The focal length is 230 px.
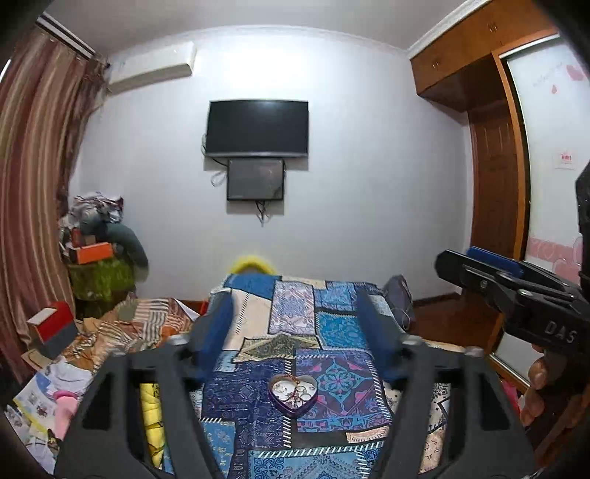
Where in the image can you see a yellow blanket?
(151, 416)

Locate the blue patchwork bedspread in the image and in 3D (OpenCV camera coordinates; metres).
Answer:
(295,332), at (-0.002, 0.326, 0.733)

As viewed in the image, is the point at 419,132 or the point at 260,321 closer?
the point at 260,321

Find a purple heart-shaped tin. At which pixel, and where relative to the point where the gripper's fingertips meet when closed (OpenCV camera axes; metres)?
(293, 395), offset (-0.004, 0.274, 0.234)

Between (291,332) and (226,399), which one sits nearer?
(226,399)

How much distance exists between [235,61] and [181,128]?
70.5cm

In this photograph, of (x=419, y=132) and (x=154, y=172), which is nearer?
(x=154, y=172)

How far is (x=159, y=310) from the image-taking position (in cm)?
94.9

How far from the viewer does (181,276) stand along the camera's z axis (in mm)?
1589

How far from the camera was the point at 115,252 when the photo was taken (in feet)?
3.977

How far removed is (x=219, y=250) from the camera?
5.263ft

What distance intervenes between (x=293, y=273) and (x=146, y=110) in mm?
1825

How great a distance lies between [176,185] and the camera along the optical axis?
1.486 m

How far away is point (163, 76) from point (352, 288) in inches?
82.13

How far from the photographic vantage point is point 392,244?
1.772 metres

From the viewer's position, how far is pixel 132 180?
4.653 ft

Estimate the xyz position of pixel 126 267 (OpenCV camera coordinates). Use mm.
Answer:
(-1290, 230, 1363)

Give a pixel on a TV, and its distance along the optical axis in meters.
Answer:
(257, 127), 1.431 meters

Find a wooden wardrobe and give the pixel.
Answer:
[494,184]

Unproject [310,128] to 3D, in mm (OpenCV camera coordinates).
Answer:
(108, -813, 1545)

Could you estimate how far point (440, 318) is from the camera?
166.5 centimetres

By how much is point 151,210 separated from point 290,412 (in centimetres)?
168.2
